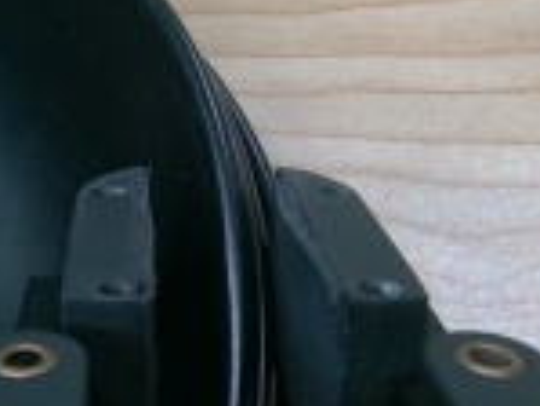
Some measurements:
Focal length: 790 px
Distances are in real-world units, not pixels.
As the crow flies, the spot at (128, 110) to the spot at (270, 9) is 0.066 m.
The front-to-back separation from the spot at (85, 244) back to the spot at (270, 9) is 0.099 m.
Judging by eye, the spot at (128, 110) is 0.125 m from the camera.
Measured from the camera, the spot at (454, 375) is 0.071 m away.
Along the camera's viewing axis, the spot at (9, 179) is 0.151 m out.
